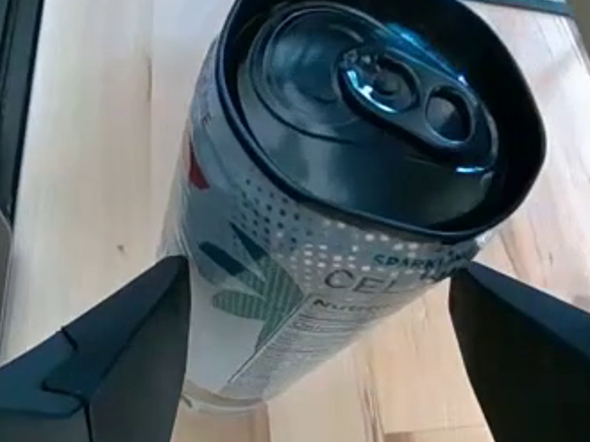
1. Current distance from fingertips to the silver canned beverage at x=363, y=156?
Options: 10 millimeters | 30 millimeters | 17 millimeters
30 millimeters
